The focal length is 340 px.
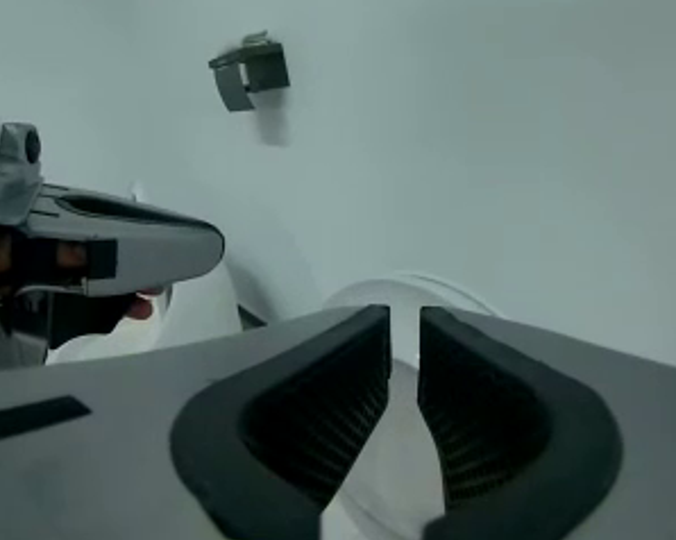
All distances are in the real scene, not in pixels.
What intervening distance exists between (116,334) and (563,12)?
56.68 inches

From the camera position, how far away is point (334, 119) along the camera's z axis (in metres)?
0.640

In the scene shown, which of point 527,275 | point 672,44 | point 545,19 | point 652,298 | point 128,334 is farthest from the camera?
point 128,334

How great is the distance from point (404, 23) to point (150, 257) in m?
0.488

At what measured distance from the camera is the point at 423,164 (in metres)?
0.552

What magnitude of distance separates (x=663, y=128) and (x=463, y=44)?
0.950 feet

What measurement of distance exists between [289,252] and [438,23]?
76.6cm

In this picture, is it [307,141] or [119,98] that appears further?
[119,98]

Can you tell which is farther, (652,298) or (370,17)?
(370,17)

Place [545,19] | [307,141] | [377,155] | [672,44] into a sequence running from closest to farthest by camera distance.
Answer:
[672,44] < [545,19] < [377,155] < [307,141]

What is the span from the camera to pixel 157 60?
1130mm

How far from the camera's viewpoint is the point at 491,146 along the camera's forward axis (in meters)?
0.446

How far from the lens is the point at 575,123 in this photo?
1.134 ft

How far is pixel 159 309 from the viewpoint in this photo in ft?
3.279

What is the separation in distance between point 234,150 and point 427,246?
65.7 cm

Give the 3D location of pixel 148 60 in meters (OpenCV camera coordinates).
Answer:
(-0.832, -0.797, 1.194)

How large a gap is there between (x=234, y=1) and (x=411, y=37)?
538mm

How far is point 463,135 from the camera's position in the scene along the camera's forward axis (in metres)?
0.467

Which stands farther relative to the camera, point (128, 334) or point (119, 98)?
point (119, 98)

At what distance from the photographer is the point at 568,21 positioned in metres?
0.275

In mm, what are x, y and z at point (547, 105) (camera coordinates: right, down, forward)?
(271, -198, 356)

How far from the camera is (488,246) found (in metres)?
0.550

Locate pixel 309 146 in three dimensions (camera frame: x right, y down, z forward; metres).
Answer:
(-0.068, -0.267, 0.732)
